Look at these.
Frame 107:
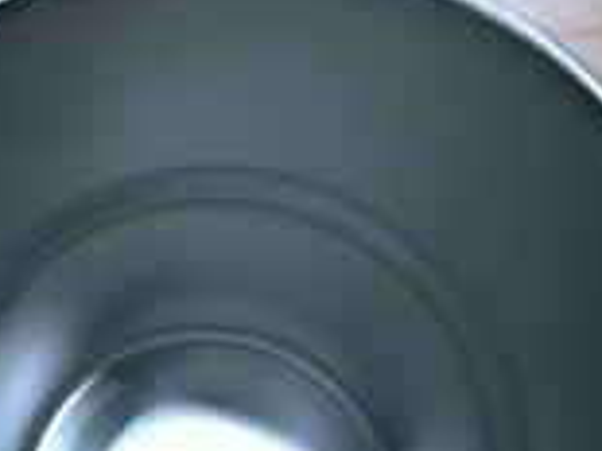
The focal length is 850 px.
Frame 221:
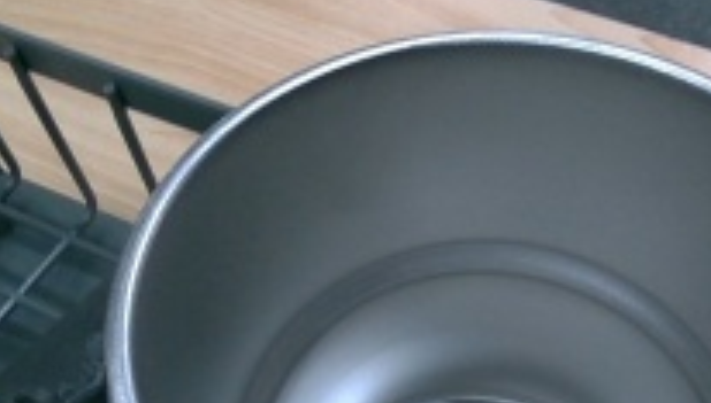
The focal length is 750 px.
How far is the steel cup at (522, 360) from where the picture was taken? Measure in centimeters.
approx. 10.9 cm
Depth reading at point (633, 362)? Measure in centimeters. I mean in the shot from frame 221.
approx. 9.7 cm
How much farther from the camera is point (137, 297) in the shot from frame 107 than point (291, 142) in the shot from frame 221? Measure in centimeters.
2.3 cm
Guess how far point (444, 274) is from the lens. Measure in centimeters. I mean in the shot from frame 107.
approx. 9.8 cm
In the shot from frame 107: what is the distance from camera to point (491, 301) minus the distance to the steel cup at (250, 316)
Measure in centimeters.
approx. -2.1 cm
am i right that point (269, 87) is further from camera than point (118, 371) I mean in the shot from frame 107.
no
